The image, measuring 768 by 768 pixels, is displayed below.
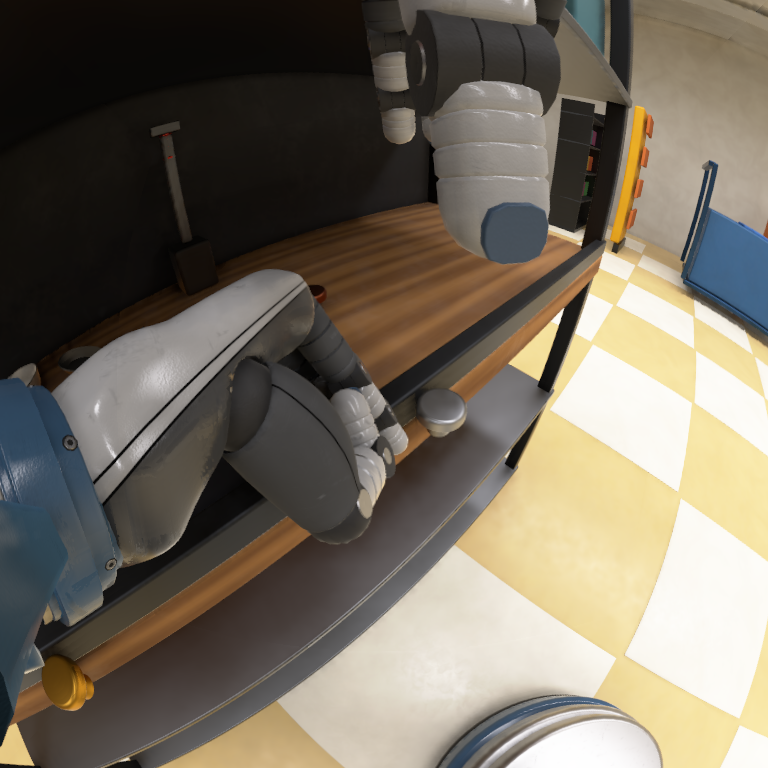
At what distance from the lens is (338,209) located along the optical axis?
0.692 m

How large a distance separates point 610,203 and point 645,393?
1.512m

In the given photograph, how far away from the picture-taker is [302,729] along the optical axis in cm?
58.6

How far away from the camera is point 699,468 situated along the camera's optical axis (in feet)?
3.802

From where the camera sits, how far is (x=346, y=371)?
0.631 ft

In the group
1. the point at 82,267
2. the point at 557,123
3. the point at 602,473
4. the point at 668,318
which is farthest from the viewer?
the point at 557,123

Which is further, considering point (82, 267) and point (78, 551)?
point (82, 267)

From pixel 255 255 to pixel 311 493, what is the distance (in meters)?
0.588

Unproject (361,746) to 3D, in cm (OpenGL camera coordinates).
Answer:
(-6.2, -100.1, -55.3)

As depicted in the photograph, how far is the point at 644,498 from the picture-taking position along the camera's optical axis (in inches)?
43.25

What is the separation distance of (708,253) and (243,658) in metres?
4.513

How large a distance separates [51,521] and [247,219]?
64.8 cm

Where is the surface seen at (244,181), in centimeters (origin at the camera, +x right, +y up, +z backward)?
(-25.4, 36.9, -50.8)

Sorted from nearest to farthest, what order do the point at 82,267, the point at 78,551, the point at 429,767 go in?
1. the point at 78,551
2. the point at 82,267
3. the point at 429,767

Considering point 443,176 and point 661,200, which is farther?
point 661,200

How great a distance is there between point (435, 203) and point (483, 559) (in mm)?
1121

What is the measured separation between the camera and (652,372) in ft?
5.573

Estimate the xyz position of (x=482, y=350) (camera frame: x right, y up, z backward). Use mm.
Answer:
(96, 33, -322)

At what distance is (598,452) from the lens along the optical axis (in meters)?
1.297

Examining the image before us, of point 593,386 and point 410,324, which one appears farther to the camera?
point 593,386

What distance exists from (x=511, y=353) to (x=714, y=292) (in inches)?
160.93

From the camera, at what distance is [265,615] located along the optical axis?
0.493 m

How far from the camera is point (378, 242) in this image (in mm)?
603
